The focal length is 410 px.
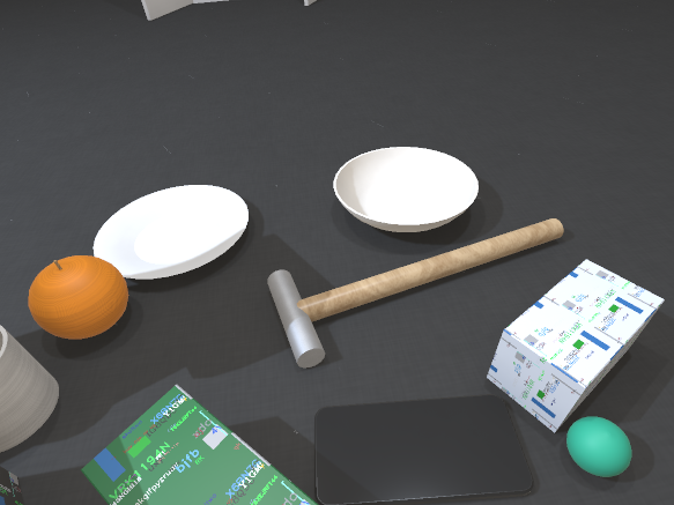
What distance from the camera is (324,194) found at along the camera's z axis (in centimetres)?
58.6

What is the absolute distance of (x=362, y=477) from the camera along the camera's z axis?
293 millimetres

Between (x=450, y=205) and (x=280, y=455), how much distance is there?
1.192ft

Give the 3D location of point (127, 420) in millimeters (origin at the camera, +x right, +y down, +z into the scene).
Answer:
(-179, 144, 347)

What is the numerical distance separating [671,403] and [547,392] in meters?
0.121

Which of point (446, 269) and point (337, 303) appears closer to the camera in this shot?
point (337, 303)

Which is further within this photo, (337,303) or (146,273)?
(146,273)

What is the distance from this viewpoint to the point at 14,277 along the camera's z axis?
0.492 meters

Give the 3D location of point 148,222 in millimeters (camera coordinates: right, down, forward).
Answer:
(-253, -40, 551)

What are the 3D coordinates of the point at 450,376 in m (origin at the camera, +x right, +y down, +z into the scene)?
(0.101, 0.110, 0.359)

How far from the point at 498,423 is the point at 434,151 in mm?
377

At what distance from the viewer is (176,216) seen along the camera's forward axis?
560 mm

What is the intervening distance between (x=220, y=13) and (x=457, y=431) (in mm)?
1638

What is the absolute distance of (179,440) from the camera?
256mm

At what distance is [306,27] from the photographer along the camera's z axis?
1.286 m

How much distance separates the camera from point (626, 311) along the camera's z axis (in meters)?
0.315

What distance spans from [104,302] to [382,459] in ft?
0.944

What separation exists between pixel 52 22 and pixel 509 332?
1.937 metres

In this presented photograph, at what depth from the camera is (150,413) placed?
0.271 meters

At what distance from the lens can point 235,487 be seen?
0.233 metres
